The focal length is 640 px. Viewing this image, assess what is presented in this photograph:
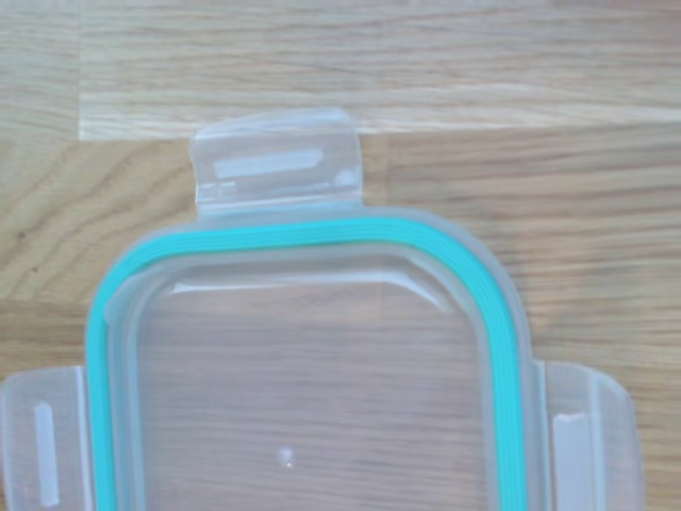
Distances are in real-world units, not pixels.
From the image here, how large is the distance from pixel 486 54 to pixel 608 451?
0.10m

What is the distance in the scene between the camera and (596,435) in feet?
0.47

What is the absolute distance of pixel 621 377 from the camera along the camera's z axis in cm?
15.2

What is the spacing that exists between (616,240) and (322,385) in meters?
0.08

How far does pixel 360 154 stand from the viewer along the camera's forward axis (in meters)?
0.17

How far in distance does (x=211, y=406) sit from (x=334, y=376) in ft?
0.13

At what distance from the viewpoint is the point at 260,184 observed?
18.1 centimetres

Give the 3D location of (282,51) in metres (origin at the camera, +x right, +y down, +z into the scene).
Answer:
(-0.019, -0.058, 0.178)

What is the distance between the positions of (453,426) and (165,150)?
11.4 cm

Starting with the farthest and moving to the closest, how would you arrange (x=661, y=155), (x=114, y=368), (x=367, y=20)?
(x=114, y=368) → (x=367, y=20) → (x=661, y=155)

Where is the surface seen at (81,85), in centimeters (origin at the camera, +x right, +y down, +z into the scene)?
(-8.3, -5.4, 19.9)

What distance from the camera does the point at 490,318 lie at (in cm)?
15.6

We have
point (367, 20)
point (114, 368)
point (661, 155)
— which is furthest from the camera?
point (114, 368)

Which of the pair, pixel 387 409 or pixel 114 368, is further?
pixel 114 368

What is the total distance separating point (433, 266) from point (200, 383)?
78 millimetres

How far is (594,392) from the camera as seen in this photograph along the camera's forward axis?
143 mm

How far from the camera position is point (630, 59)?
0.15 meters

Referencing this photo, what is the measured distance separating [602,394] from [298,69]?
0.371 feet

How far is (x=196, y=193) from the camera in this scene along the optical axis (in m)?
0.19

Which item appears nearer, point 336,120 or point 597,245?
point 597,245

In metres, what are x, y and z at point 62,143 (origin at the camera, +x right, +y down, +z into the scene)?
(-0.090, -0.037, 0.202)

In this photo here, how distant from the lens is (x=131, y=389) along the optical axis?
19.4 cm

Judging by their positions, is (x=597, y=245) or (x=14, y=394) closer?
(x=597, y=245)
